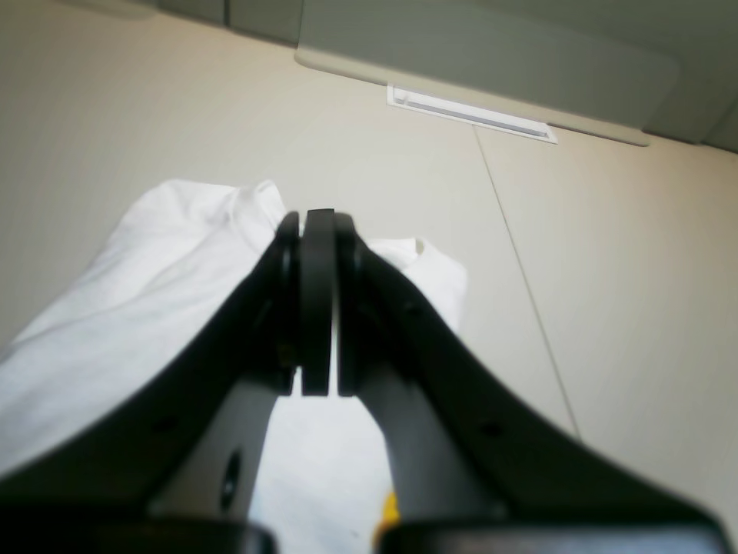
How much distance separates the camera from the spot at pixel (109, 270) (m)? Format: JSON

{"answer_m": 0.234}

Let me check the distance from the spot at pixel (395, 237) to the spot at pixel (50, 221). Answer in m. Format: JSON

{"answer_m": 0.237}

Range to the spot at pixel (50, 221) (m)? Format: JSON

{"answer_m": 0.245}

What depth would a depth sensor at the camera report for the spot at pixel (395, 237) (m)? Format: JSON

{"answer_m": 0.334}

So which is further, the spot at pixel (36, 81) or the spot at pixel (673, 255)? Format: JSON

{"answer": "spot at pixel (673, 255)"}

